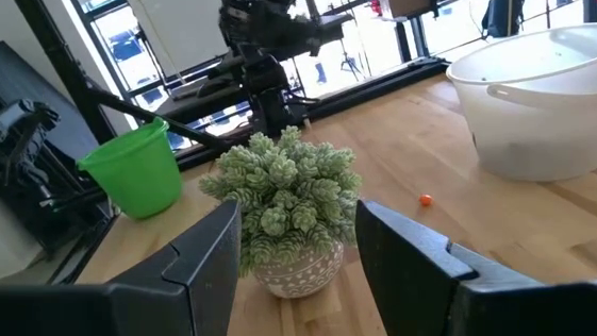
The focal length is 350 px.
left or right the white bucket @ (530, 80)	right
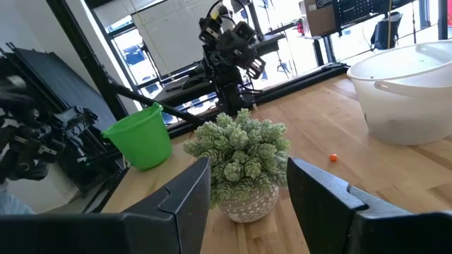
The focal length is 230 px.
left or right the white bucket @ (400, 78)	right
